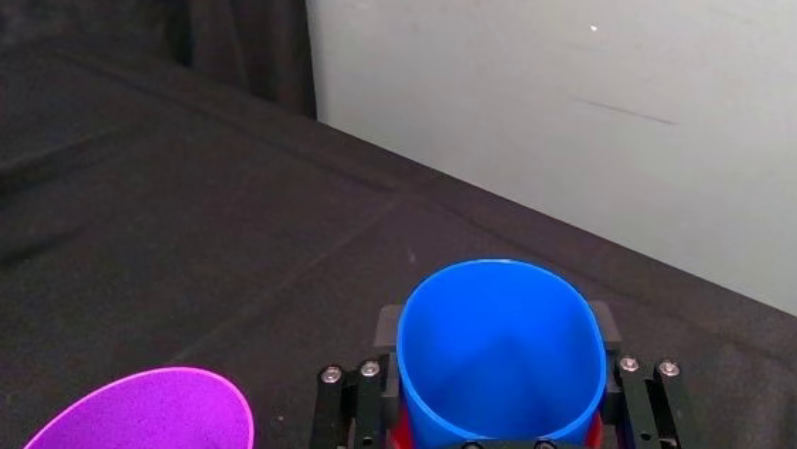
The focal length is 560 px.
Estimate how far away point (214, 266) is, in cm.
33.9
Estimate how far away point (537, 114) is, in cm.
71.6
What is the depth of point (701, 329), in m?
0.302
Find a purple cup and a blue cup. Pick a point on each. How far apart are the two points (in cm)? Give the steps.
Purple cup: pixel (164, 425), depth ~ 18.4 cm
Blue cup: pixel (501, 357), depth ~ 18.8 cm
Difference in the image plane ~ 11.5 cm
Depth difference = 18.8 - 18.4 = 0.4 cm
Distance = sqrt(difference in the image plane**2 + depth difference**2) = sqrt(11.5**2 + 0.4**2) = 11.5 cm
